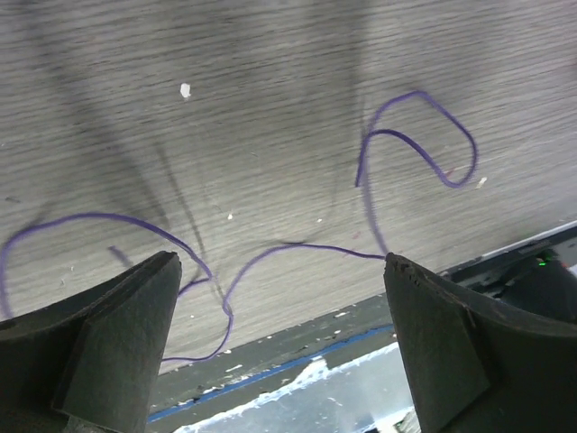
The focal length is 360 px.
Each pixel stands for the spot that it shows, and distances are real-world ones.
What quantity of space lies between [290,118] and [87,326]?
97mm

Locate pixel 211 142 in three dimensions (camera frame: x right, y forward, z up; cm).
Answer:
(-2.9, 13.2, 2.9)

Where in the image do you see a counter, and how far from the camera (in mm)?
[271, 90], 127 mm

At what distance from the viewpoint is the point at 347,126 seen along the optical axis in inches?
5.93

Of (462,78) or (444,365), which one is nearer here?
(444,365)

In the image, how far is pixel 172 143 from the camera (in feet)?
0.42

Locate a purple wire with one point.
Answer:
[419,93]

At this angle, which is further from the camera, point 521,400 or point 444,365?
point 444,365

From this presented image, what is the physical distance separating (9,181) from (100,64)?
0.05 metres

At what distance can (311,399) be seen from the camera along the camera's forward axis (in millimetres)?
393

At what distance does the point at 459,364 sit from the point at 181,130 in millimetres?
111

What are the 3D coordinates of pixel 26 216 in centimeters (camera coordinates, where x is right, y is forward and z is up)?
(-9.4, 12.6, 0.1)

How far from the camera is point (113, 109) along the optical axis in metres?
0.11

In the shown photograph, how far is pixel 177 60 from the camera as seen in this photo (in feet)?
0.36

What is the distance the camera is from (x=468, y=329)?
0.272ft

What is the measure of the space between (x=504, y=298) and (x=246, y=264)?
270 mm

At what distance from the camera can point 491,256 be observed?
307mm

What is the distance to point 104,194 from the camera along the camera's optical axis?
0.13 m

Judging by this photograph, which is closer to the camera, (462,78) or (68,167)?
(68,167)
